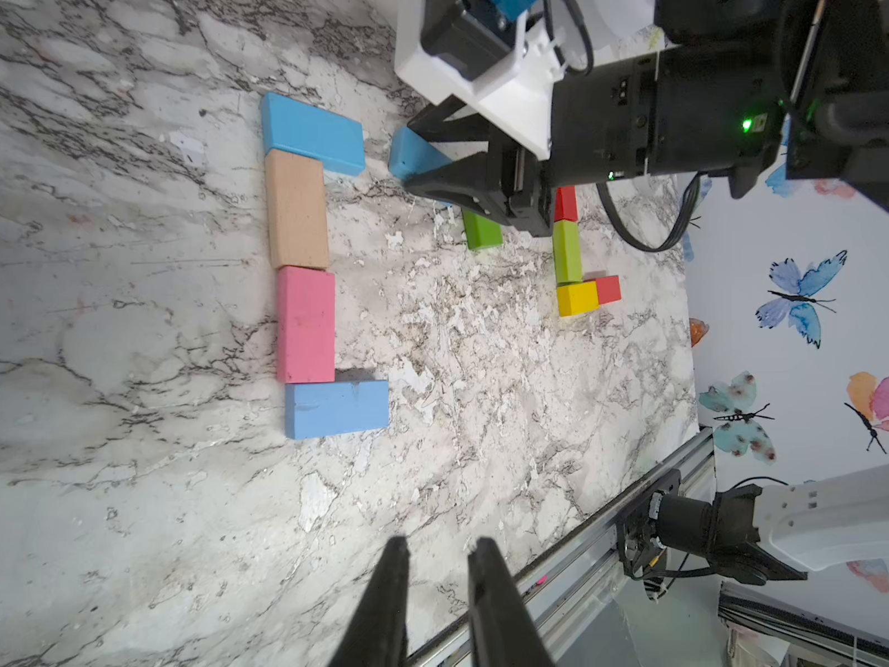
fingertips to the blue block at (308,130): 221 millimeters
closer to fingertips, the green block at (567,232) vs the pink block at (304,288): the pink block
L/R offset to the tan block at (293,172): 82 millimeters to the left
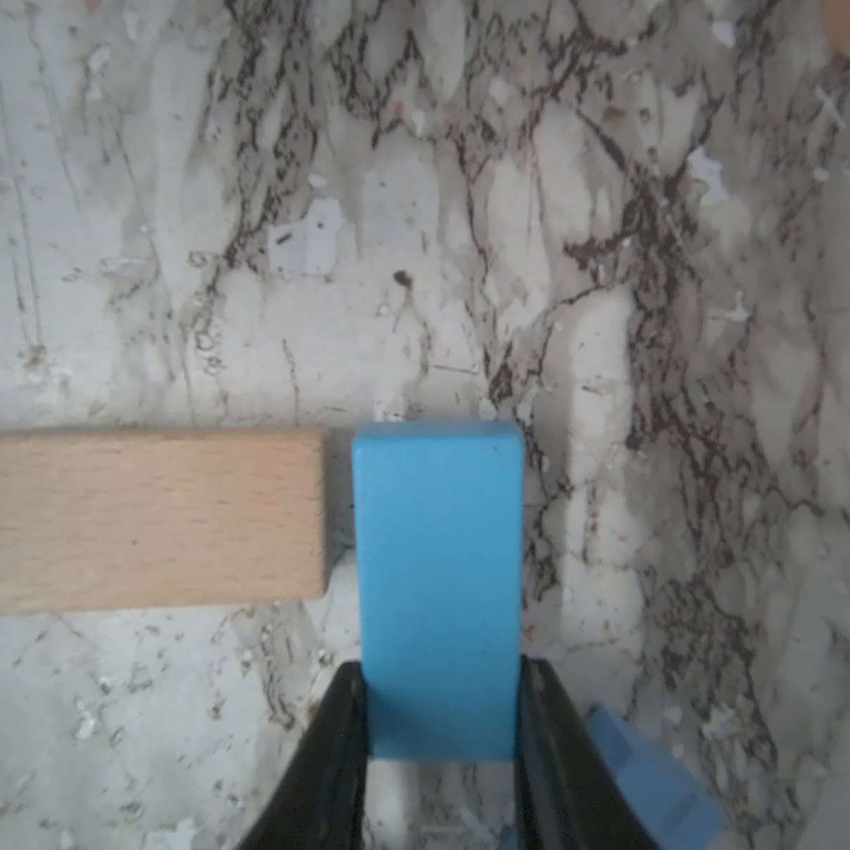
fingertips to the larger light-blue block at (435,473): 45 millimeters
